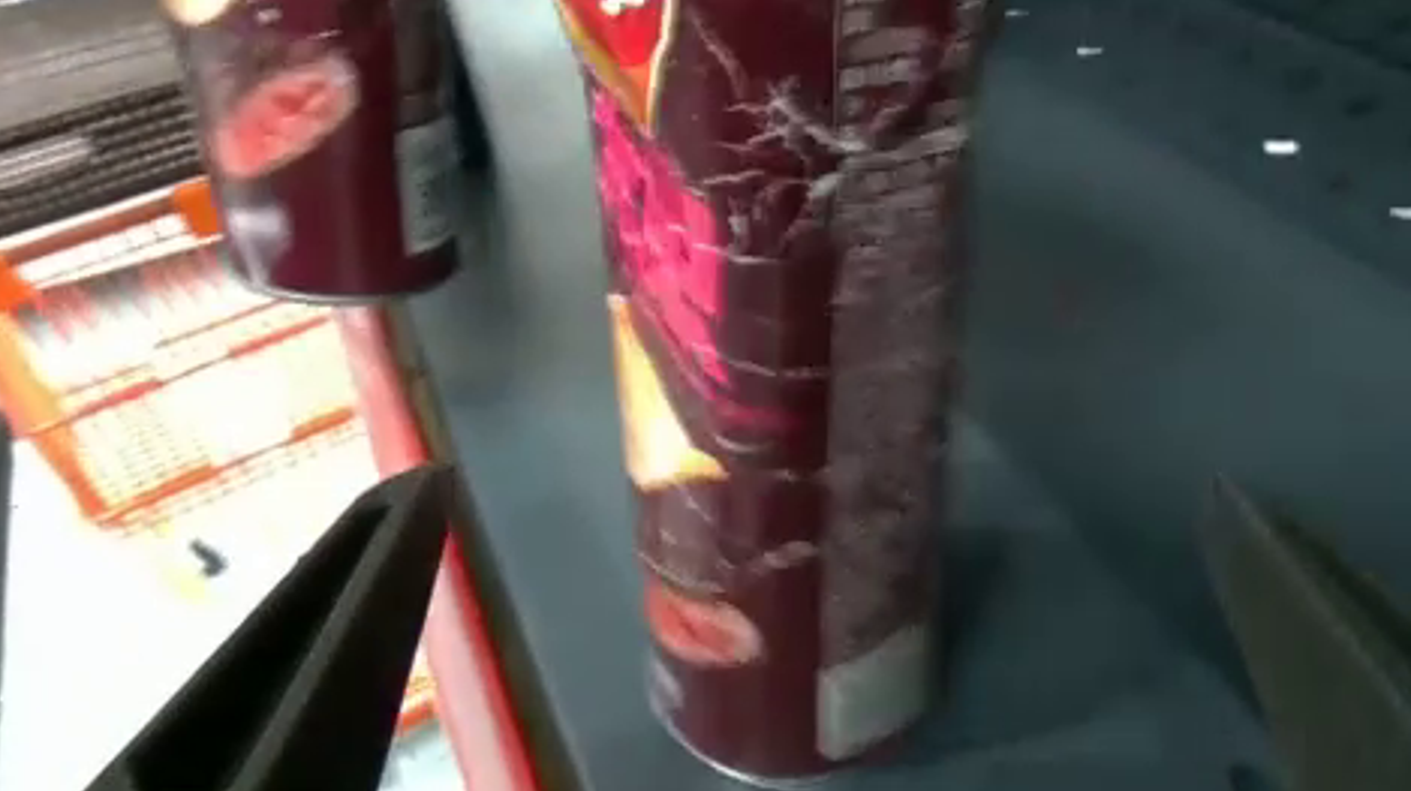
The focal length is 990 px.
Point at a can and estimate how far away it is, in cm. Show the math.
Location: (320, 67)
Edges: (203, 145), (455, 145)
Span in the image = 455 - 203 = 252 px
Real span ≈ 6.4 cm
Depth = focal length × real span / span in the image = 990 × 6.4 / 252 = 25.1 cm
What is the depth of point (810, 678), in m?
0.189
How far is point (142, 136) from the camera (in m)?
0.691
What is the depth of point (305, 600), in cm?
9.5
